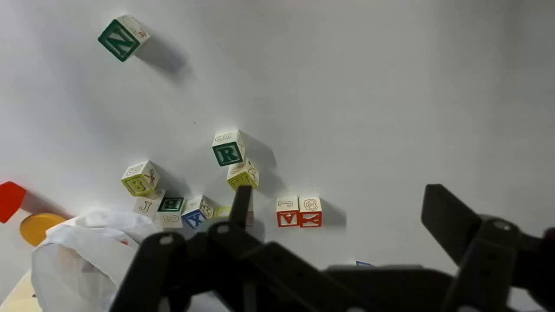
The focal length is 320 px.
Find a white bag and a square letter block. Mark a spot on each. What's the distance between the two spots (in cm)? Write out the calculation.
White bag: pixel (76, 248), depth ≈ 34.0 cm
Square letter block: pixel (228, 146), depth ≈ 36.9 cm
Gap across the image ≈ 19.2 cm
Depth gap = 36.9 − 34.0 = 2.9 cm
Total distance = √(gap across the image² + depth gap²) = √(19.2² + 2.9²) = 19.4 cm
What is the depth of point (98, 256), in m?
0.35
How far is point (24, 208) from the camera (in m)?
0.45
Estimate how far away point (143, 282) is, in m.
0.09
